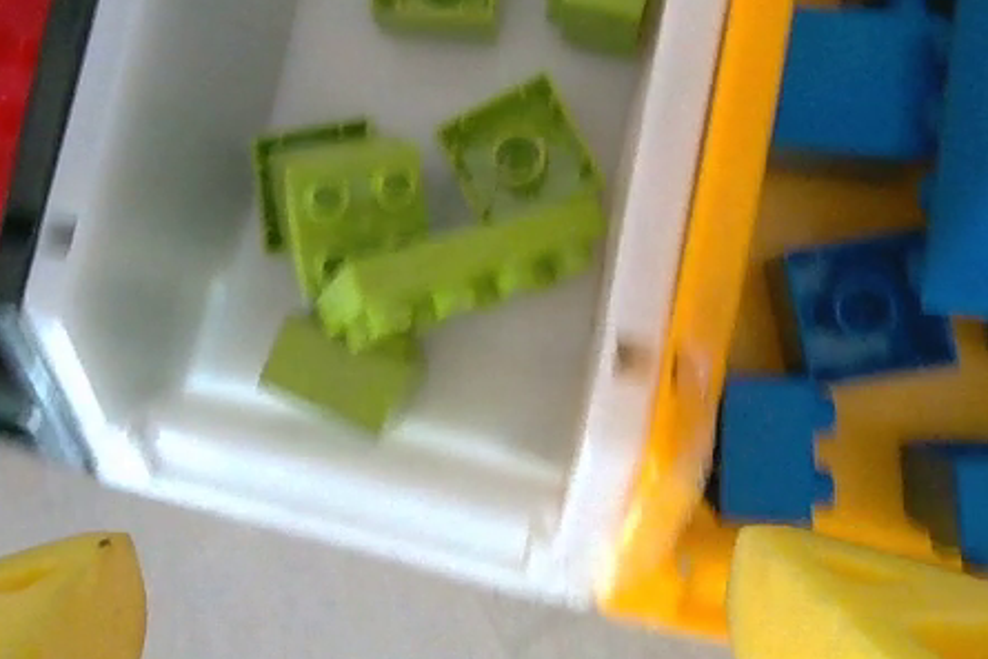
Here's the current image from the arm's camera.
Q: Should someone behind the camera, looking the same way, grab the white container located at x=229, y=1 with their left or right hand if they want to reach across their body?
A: right
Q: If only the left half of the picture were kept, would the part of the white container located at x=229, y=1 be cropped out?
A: no
